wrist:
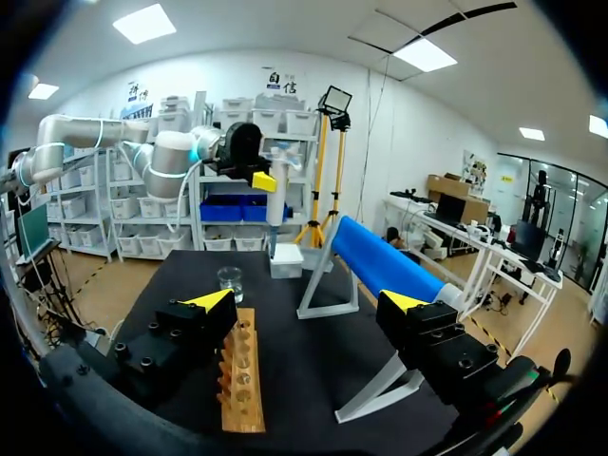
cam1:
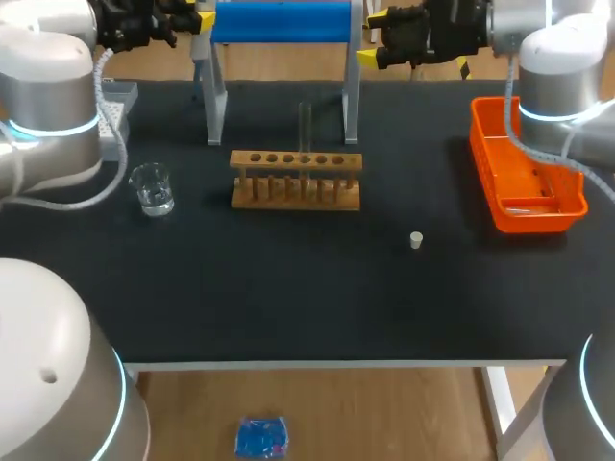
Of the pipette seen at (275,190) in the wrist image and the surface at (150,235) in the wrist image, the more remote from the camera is the surface at (150,235) in the wrist image.
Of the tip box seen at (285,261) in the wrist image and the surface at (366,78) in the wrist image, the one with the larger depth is the surface at (366,78) in the wrist image.
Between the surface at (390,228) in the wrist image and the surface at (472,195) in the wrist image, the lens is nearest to the surface at (390,228) in the wrist image.
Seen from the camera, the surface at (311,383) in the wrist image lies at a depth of 28 centimetres.
